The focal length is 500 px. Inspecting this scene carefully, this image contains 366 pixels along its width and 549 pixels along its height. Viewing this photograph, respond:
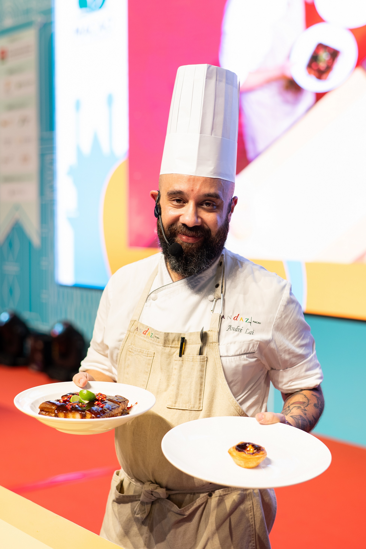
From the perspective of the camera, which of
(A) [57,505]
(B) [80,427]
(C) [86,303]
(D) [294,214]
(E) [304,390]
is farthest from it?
(C) [86,303]

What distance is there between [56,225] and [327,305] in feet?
8.59

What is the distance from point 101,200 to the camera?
412 centimetres

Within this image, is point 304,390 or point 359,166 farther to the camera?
point 359,166

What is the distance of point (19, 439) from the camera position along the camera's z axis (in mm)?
3240

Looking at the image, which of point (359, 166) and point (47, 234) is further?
point (47, 234)

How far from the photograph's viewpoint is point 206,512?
1.29 m

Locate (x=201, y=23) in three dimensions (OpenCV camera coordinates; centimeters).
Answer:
(12, -165, 329)

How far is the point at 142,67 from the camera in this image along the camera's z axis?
367 cm

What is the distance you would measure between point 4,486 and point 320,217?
2279mm

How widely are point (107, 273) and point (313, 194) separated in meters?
1.87

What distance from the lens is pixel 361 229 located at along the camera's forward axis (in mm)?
2748

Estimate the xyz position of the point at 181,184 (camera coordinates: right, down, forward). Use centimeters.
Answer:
(0, -24, 134)

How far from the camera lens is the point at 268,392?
1431mm

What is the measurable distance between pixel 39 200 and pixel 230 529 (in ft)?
13.0

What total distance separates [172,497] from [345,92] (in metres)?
2.32

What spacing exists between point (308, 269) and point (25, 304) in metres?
3.06

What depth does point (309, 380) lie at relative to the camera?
1341 millimetres

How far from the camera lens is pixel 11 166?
5000 mm

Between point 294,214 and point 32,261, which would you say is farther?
point 32,261

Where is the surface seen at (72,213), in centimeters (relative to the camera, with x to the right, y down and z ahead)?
(-97, -53, 438)

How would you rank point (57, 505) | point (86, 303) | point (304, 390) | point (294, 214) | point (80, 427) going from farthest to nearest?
1. point (86, 303)
2. point (294, 214)
3. point (57, 505)
4. point (304, 390)
5. point (80, 427)

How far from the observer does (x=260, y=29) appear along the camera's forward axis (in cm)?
301
